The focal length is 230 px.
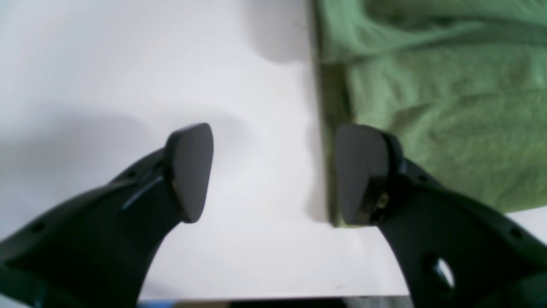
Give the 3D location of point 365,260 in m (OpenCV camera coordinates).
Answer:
(0.070, 0.083, 0.185)

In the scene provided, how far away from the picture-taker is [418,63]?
15.4 cm

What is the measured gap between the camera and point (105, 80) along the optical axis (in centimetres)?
17.8

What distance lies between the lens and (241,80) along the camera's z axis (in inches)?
6.64

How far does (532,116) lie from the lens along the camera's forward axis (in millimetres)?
155

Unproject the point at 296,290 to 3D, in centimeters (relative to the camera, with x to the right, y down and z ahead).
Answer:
(1.6, 11.3, 19.5)

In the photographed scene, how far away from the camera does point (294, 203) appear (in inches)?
7.14

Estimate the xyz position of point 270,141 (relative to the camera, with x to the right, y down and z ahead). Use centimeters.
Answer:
(-0.6, -1.1, 17.5)

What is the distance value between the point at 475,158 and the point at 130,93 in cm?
25.9

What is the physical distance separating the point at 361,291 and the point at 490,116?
0.162 m

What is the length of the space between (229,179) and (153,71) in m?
0.100

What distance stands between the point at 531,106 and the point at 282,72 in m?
0.171

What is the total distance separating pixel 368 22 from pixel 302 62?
0.162 ft

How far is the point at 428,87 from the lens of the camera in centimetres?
15.6

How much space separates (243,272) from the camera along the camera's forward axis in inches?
7.78

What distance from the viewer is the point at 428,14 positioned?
147 millimetres

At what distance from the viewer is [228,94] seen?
6.76 inches

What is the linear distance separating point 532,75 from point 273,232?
8.31 inches
